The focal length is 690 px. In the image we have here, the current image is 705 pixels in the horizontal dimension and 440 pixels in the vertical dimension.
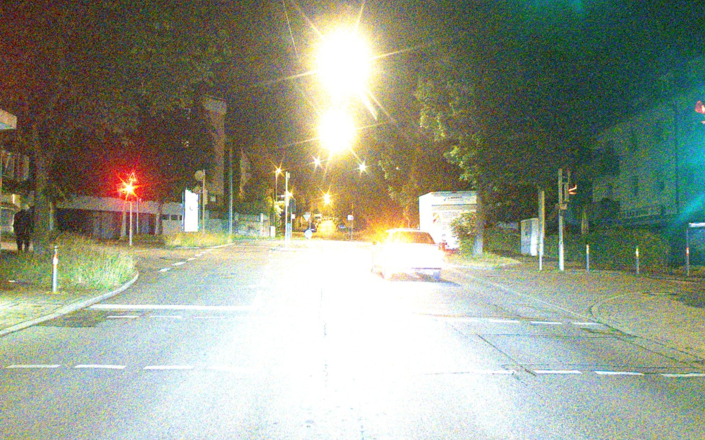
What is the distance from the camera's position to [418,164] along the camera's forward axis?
4234 cm

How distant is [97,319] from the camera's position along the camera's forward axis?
35.9 feet

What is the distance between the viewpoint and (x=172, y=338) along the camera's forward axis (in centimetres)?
929

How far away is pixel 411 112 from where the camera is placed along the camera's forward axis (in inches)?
1691

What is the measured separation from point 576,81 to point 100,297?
19801 mm

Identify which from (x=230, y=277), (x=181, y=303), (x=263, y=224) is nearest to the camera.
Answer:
(x=181, y=303)

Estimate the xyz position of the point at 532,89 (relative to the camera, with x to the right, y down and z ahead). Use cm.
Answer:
(656, -453, 2503)

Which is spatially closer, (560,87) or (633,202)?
(560,87)

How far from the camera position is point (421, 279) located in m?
20.4

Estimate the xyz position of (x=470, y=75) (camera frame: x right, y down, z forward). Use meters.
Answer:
(4.39, -5.13, 25.51)

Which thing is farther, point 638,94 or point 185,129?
point 185,129

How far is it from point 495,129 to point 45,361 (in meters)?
23.5

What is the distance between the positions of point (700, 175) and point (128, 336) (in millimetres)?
32800

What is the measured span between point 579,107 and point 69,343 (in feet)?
75.6

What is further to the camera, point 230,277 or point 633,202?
point 633,202

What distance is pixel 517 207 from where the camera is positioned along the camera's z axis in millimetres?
53602

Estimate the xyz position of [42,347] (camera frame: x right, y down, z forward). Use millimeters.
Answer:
(-3914, 1533, 8597)

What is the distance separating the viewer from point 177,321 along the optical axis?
35.5 feet

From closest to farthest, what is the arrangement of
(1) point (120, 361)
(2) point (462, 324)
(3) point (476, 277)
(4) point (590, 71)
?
1. (1) point (120, 361)
2. (2) point (462, 324)
3. (3) point (476, 277)
4. (4) point (590, 71)

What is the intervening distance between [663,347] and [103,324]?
318 inches

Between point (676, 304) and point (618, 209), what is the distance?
107ft

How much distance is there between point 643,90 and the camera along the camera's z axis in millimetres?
45314

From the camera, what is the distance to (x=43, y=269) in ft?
51.6
